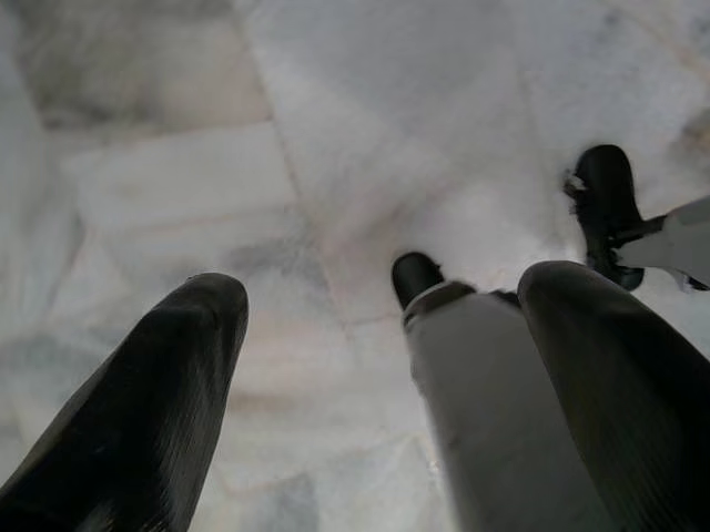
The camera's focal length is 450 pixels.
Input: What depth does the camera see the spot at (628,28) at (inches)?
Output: 22.1 inches
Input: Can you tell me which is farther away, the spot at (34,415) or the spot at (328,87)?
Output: The spot at (34,415)
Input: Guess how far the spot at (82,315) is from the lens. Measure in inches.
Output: 26.1 inches
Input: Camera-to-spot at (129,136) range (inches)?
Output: 24.1 inches
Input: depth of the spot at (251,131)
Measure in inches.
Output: 23.6 inches
